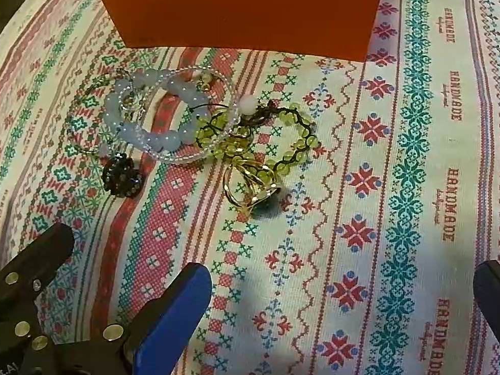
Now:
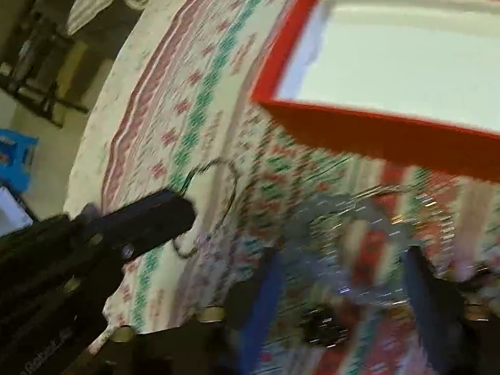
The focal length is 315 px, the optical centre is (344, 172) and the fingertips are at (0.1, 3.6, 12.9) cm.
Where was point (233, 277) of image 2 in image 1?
[60, 156]
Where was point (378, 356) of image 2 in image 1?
[166, 195]
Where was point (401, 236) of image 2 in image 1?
[190, 92]
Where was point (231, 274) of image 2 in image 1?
[59, 154]
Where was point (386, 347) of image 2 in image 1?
[174, 186]
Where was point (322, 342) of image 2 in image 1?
[121, 194]
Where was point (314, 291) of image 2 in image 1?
[120, 151]
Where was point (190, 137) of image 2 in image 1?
[50, 61]
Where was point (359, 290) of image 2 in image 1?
[154, 140]
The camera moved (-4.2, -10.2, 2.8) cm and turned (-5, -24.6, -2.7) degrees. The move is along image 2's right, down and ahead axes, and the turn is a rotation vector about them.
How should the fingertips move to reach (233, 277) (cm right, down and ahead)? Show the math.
In image 1: (60, 156)
Lens distortion: too large to triangulate
Estimated depth ≈ 18.6 cm
Right of the camera ≈ -7.2 cm
Down from the camera ≈ 6.7 cm
From the fingertips = (right, down, depth) - fingertips = (-7.2, 6.7, 18.6) - (0.1, 3.6, 12.9) = (-7.3, 3.1, 5.7) cm
Would the fingertips close on that exact spot? no
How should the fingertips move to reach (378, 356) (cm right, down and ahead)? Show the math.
In image 1: (166, 195)
Lens distortion: too large to triangulate
Estimated depth ≈ 14.7 cm
Right of the camera ≈ 1.8 cm
Down from the camera ≈ 9.9 cm
From the fingertips = (right, down, depth) - fingertips = (1.8, 9.9, 14.7) - (0.1, 3.6, 12.9) = (1.7, 6.3, 1.8) cm
Would the fingertips close on that exact spot? no
